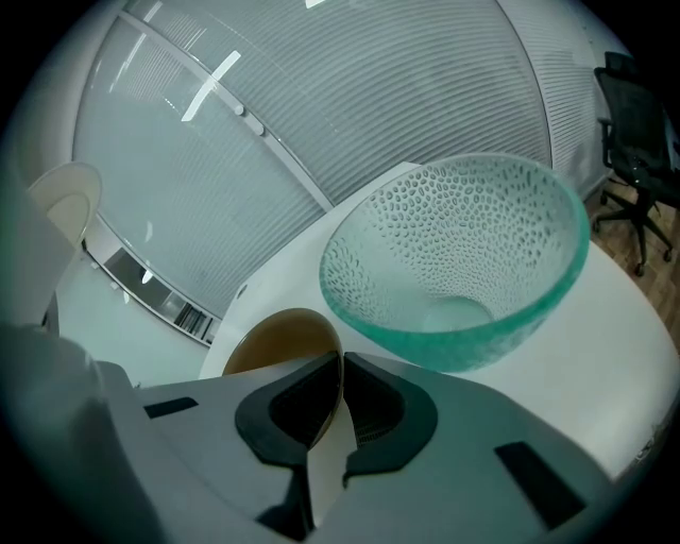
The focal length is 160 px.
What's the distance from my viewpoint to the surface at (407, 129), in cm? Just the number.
38.5
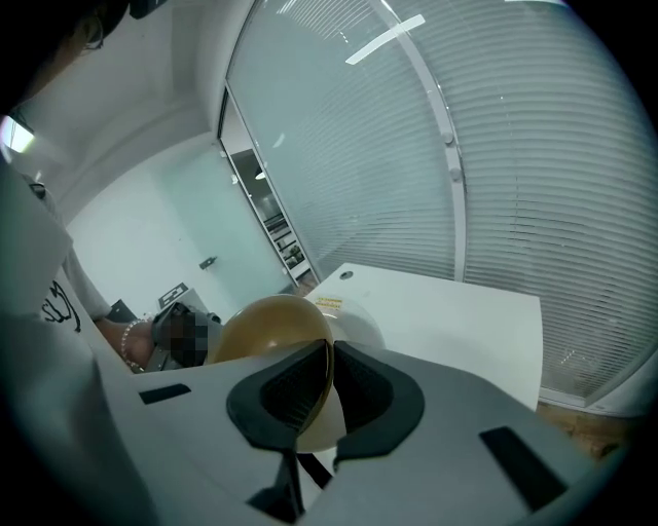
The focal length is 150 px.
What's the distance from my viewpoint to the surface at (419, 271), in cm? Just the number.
61.9
